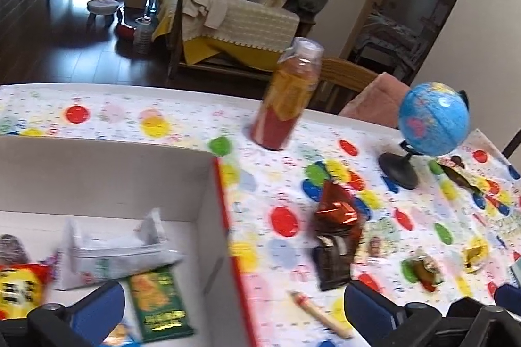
Would you say the yellow packet seen at 8,292 or the box seen at 220,216 is farther from the camera? -> the box
The green packet seen at 159,303: how wide? -> 47 mm
How much distance lies between the small pencil-like stick seen at 321,313 and the yellow packet seen at 8,292, point to point? -> 320 mm
